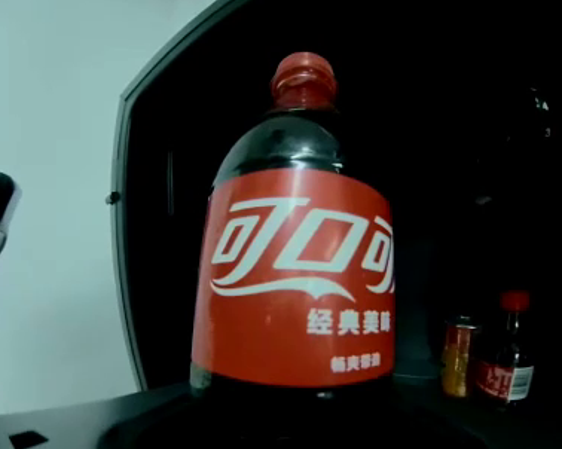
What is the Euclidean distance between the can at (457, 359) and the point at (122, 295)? 35.2 centimetres
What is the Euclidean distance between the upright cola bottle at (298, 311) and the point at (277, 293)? 1.0 centimetres
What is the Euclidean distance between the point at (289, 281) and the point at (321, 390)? 4.1 centimetres
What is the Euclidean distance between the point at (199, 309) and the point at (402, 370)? 36.5 centimetres
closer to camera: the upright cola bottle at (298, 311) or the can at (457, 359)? The upright cola bottle
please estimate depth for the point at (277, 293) 7.5 centimetres
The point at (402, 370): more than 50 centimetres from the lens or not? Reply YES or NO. NO
